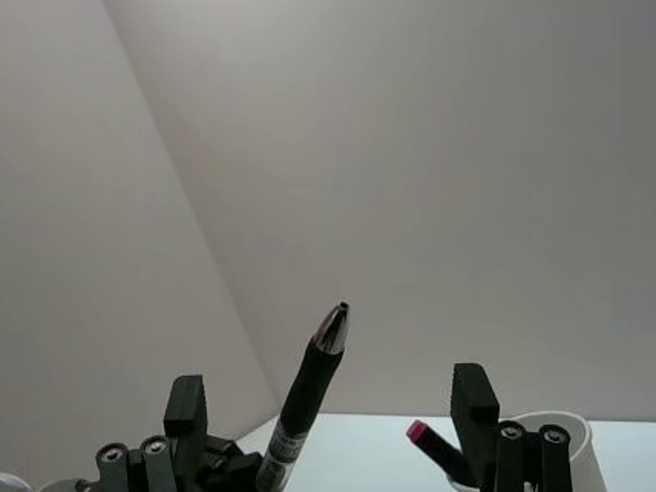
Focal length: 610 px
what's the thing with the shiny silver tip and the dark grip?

it's a pen.

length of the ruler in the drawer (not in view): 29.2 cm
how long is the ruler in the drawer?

the ruler in the drawer is 29.2 cm long.

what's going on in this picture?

black gripper parts stick up from the bottom edge along with a pen, a dark stick-like item with a pinkish-red end and a white container, with plain pale walls behind.

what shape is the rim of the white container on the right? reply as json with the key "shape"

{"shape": "round"}

Hey, which is nearer the camera, the point at (115, 60) or the pen near (304, 394)?

pen near (304, 394)

